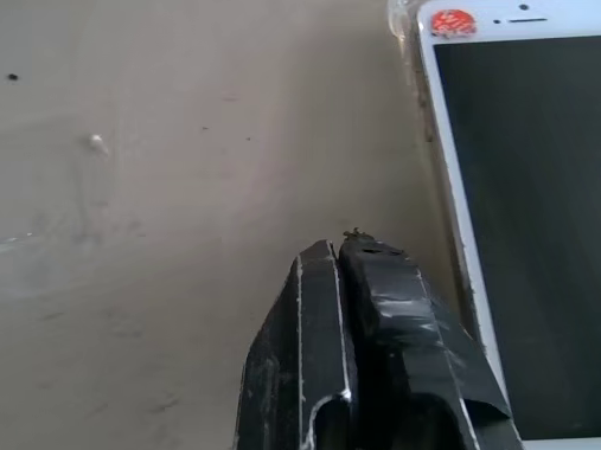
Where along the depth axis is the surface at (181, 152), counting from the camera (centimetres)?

13.1 centimetres

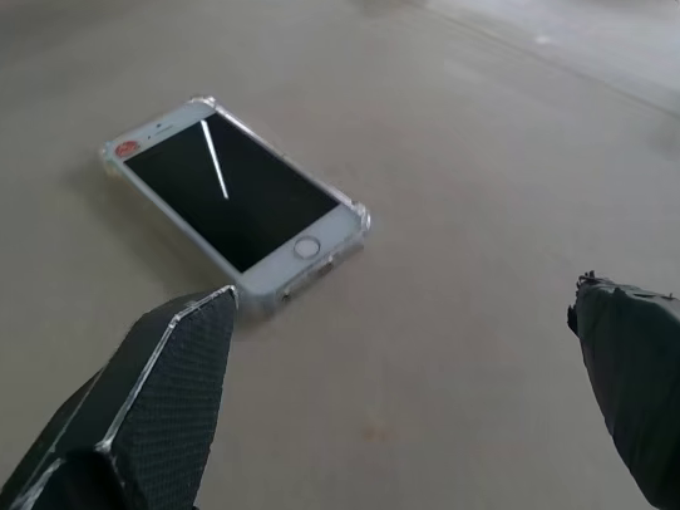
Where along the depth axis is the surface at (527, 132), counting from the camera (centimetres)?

23.5 centimetres

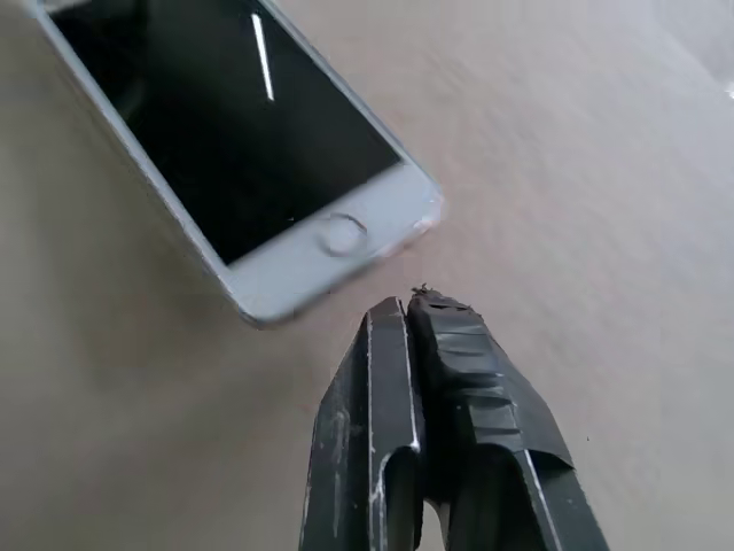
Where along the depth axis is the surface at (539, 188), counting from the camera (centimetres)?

13.8 centimetres

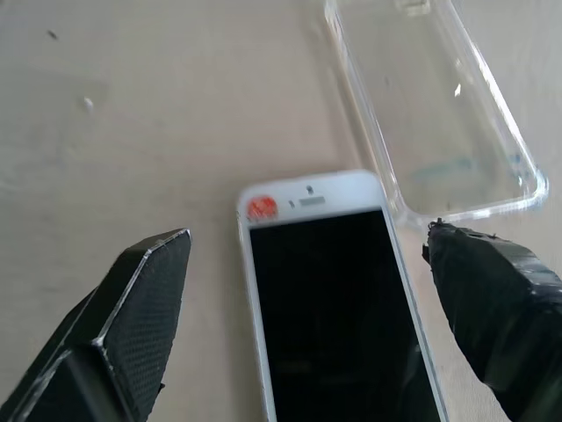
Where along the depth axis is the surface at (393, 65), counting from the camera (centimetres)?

16.0 centimetres

